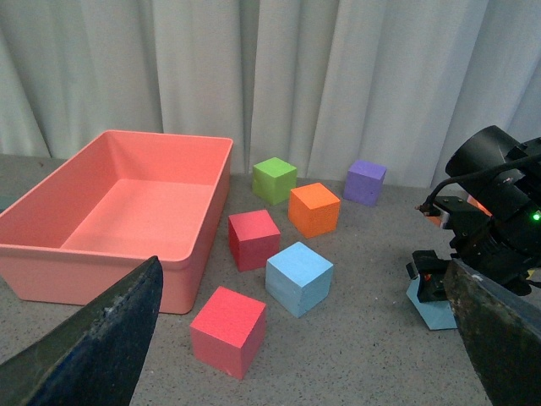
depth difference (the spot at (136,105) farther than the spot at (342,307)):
9 inches
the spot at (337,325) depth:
17 inches
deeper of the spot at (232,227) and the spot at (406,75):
The spot at (406,75)
